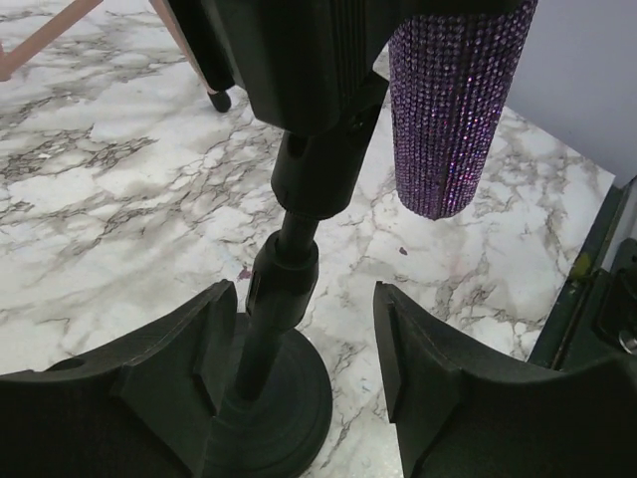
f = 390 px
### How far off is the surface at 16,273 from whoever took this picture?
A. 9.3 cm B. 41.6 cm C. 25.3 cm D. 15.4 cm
C

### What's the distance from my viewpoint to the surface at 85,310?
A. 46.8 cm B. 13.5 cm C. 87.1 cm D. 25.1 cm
D

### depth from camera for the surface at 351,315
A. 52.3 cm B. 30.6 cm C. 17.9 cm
B

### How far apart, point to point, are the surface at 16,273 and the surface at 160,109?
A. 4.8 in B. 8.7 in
B

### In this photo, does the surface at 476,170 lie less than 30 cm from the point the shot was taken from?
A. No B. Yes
B

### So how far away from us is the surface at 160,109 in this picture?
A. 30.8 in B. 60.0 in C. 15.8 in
C

